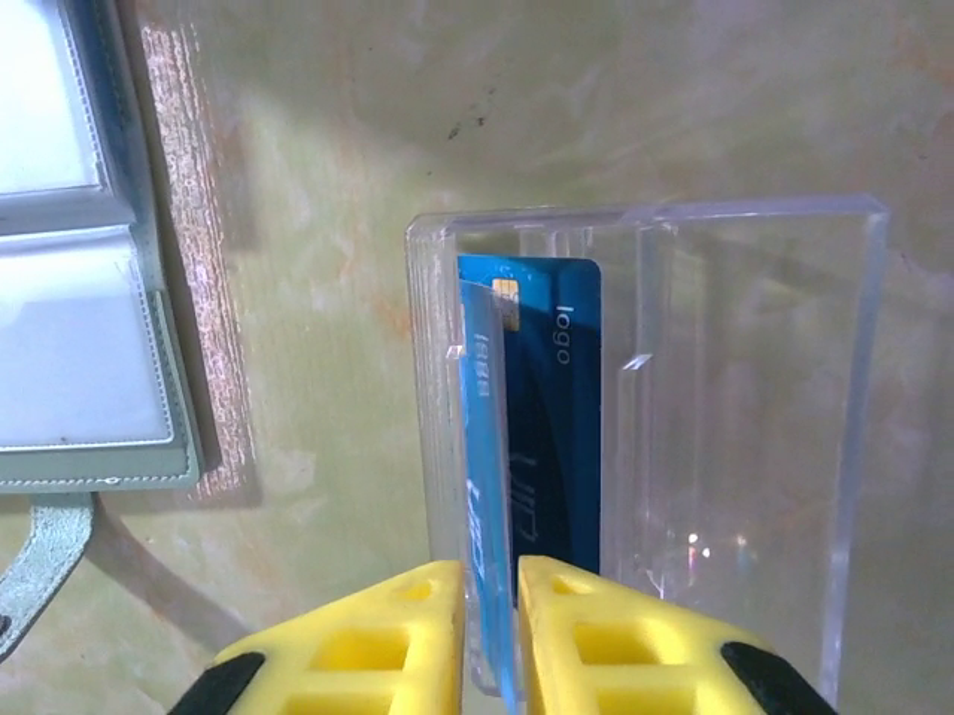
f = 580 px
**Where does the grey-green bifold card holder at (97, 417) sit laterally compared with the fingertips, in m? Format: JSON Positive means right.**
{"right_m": -0.113}

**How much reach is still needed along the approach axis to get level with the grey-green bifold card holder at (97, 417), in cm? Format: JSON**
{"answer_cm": 7.5}

